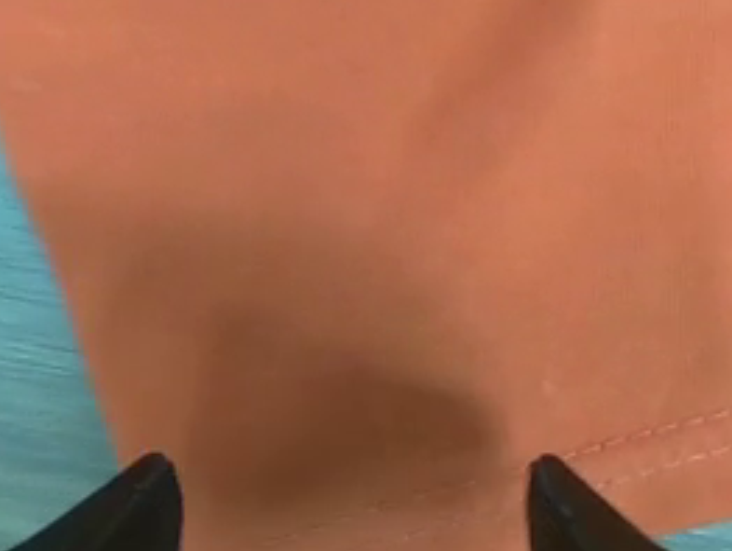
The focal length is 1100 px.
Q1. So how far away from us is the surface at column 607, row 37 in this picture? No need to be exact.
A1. About 15 centimeters.

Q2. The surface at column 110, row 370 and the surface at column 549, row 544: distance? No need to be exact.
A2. About 7 centimeters.

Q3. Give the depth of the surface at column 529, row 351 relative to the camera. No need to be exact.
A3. About 16 centimeters.

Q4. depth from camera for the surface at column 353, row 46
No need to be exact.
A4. About 14 centimeters.

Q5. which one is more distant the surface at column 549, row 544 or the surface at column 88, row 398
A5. The surface at column 88, row 398.

